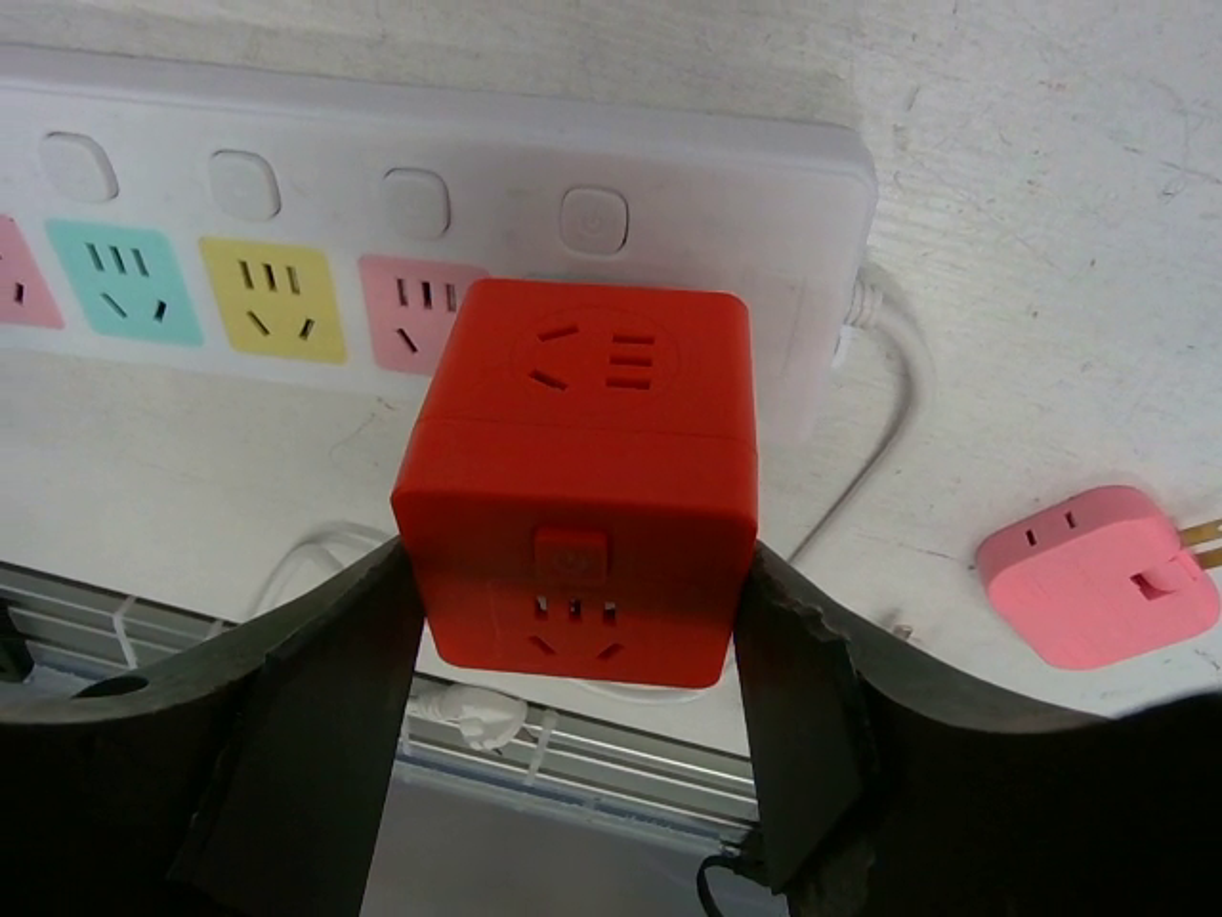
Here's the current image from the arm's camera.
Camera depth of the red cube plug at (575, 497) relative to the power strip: closer.
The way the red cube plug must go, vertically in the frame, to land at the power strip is up.
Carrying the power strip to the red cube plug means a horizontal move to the right in the frame.
